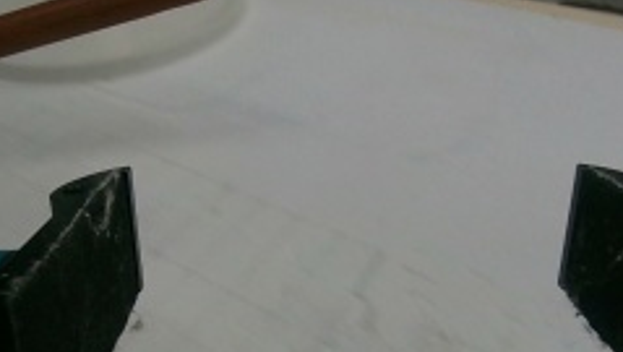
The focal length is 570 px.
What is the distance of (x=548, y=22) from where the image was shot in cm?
38.9

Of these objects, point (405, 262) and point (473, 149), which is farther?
point (473, 149)

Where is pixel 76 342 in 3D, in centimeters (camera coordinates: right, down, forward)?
(-3.1, 2.2, 7.4)

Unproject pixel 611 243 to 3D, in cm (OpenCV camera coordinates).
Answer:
(4.7, 1.1, 9.0)

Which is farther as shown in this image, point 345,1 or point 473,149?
point 345,1

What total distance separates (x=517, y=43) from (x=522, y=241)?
0.596ft

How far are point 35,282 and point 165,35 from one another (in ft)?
1.057

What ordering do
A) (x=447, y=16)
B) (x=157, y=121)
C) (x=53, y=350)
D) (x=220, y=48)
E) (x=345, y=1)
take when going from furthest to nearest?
(x=345, y=1), (x=447, y=16), (x=220, y=48), (x=157, y=121), (x=53, y=350)

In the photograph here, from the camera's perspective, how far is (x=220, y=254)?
22.4 centimetres

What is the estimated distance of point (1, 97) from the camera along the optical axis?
1.070 ft

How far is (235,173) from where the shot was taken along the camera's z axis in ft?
0.871

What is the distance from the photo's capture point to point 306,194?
25.3 cm

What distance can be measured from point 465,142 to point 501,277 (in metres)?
0.088

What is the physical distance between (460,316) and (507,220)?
56mm

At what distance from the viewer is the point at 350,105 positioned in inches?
12.20

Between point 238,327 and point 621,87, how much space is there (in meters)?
0.254

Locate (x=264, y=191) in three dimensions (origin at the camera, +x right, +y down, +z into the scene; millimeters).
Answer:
(-21, 7, 255)

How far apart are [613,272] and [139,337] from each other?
0.508ft

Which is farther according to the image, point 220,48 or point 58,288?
point 220,48

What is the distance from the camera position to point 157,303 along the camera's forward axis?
0.673ft

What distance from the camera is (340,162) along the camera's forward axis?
270 mm

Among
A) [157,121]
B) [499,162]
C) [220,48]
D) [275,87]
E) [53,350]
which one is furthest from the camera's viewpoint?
[220,48]

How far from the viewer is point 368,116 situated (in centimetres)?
30.2
